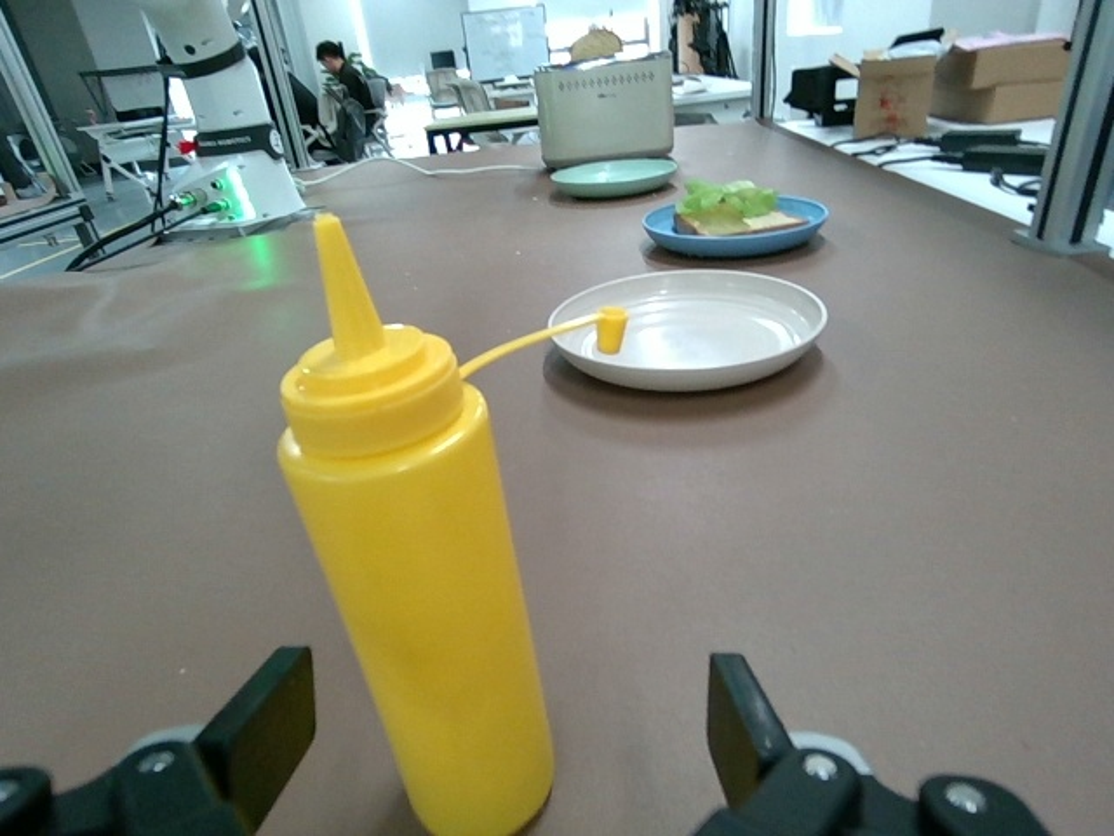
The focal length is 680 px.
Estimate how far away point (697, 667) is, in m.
0.25
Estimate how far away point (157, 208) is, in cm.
106.7
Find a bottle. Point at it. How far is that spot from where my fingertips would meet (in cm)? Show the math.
Where the fingertips would meet: at (517, 666), depth ≈ 16.4 cm
Bottle: at (389, 462), depth ≈ 13.4 cm
Ahead = object depth − fingertip depth = 13.4 − 16.4 = -3.0 cm
Right of the fingertips ≈ -2.3 cm
Down from the fingertips ≈ -5.2 cm
Straight-line distance = √(ahead² + right² + down²) = √((-3.0)² + (-2.3)² + (-5.2)²) = 6.4 cm
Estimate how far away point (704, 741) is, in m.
0.22
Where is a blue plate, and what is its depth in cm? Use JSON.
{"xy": [658, 234], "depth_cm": 70.0}
